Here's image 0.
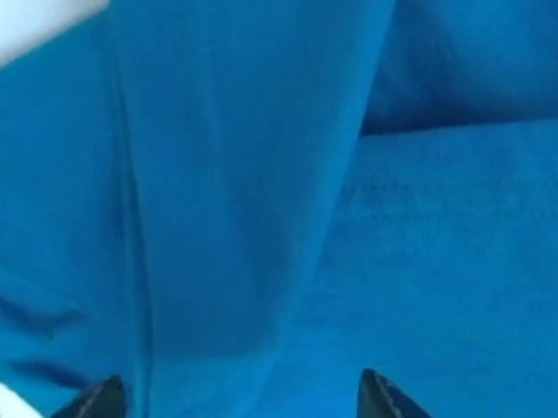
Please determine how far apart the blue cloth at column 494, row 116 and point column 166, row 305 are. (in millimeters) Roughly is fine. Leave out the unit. 86
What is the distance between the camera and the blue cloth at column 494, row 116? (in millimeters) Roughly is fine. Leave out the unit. 184
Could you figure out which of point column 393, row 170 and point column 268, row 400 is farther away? point column 268, row 400
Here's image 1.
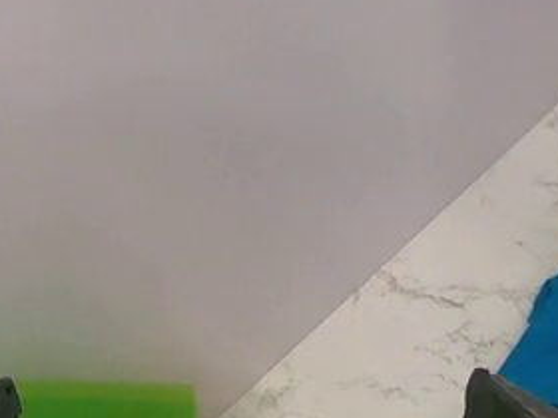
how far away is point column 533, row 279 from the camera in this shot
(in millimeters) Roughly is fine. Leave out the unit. 674
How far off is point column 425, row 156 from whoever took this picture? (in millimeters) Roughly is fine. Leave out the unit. 727
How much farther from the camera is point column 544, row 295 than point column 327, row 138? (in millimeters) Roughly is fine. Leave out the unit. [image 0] 27
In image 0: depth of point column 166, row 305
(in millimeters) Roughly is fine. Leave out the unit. 167
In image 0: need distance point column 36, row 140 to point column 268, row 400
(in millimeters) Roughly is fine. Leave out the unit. 90
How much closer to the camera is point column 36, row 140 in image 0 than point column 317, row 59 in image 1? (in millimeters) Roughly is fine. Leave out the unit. 441
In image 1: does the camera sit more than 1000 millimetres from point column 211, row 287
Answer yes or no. No
